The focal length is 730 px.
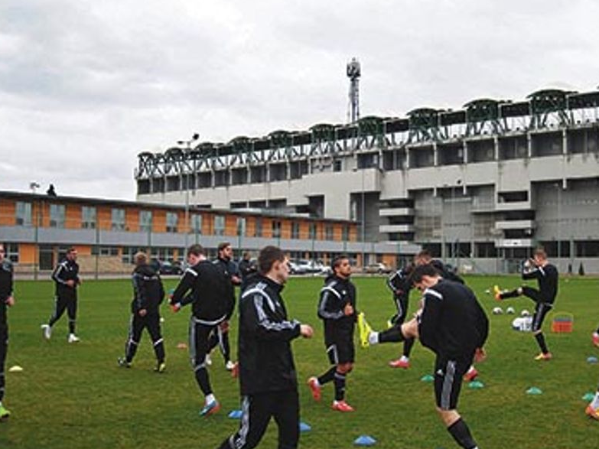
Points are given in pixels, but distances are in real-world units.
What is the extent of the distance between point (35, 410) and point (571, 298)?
102 ft

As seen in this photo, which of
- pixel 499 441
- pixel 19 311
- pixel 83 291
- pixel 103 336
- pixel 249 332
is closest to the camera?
pixel 249 332

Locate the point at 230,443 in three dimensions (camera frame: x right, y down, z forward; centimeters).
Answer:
(-60, 192, 649)

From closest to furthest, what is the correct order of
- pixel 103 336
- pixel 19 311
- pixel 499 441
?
pixel 499 441, pixel 103 336, pixel 19 311

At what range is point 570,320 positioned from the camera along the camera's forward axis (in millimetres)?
19816

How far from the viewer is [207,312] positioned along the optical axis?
10.8 meters

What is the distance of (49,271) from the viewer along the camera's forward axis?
66.1m

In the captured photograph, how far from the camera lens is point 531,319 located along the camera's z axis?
68.0 ft

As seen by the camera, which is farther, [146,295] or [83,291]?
[83,291]

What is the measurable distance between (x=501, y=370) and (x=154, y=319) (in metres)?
6.34

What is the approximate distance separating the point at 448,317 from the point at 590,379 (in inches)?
258

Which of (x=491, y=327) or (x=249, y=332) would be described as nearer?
(x=249, y=332)

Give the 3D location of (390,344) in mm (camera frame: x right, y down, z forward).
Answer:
(2197, 2892, 17477)

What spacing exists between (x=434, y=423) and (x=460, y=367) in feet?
8.20

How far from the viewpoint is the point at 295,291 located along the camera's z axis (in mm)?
42244

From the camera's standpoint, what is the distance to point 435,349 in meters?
7.14

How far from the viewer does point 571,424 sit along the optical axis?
907 centimetres

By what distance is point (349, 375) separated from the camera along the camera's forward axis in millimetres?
12864

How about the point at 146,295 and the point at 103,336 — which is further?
the point at 103,336

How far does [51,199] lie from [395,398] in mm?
61515

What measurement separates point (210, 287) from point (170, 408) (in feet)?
5.92

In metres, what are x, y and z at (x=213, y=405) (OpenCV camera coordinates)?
(-1.14, 2.43, 9.95)

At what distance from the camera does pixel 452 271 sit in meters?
10.8
